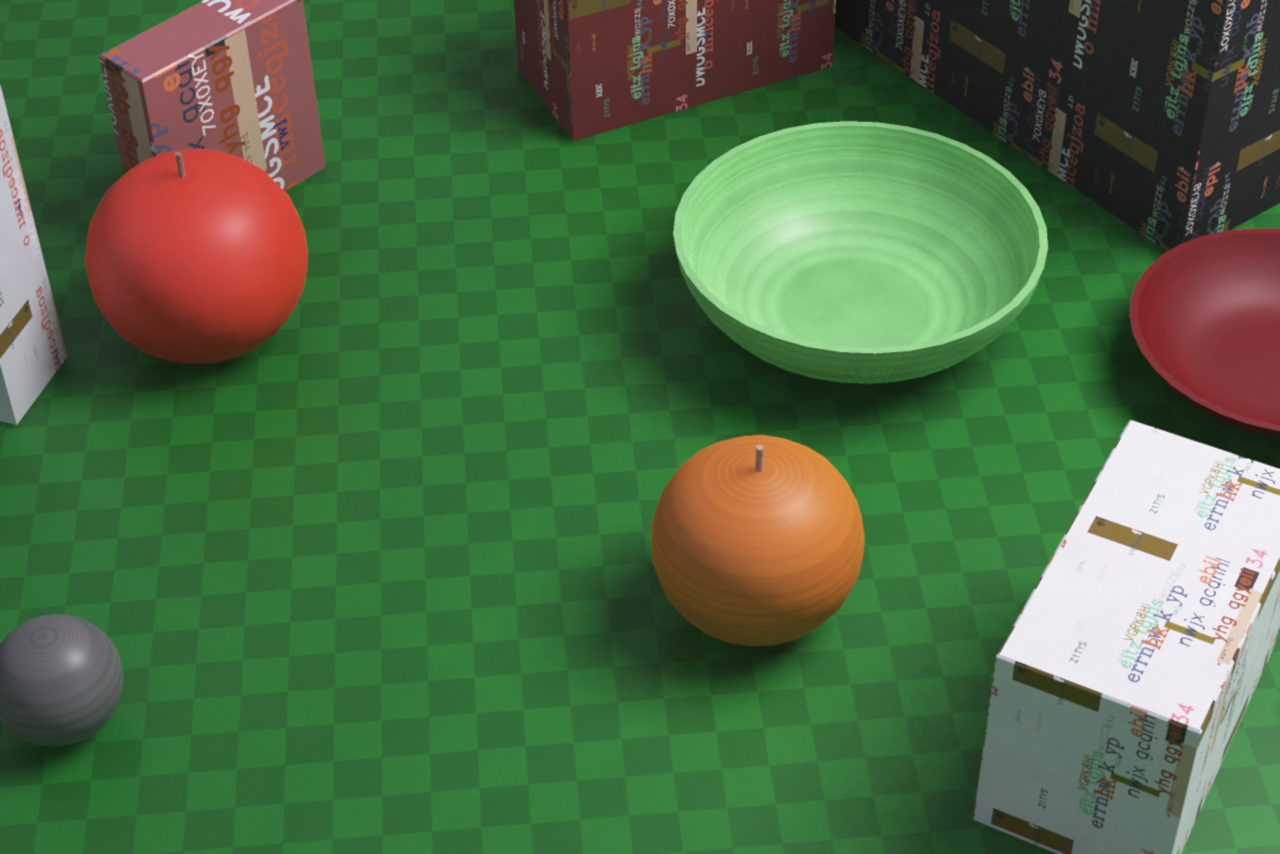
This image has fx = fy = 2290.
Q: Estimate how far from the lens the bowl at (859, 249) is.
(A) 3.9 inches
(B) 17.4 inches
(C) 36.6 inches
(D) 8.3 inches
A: C
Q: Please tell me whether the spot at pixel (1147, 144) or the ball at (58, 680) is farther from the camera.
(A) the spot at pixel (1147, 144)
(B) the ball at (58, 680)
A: A
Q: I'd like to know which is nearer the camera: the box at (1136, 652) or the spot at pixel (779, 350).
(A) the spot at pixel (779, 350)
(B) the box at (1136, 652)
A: B
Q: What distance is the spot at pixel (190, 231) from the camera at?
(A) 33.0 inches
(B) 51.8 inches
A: A
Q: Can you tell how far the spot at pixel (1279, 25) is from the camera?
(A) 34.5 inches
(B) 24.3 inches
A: A
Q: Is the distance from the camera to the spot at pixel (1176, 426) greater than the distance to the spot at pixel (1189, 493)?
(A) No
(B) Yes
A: B
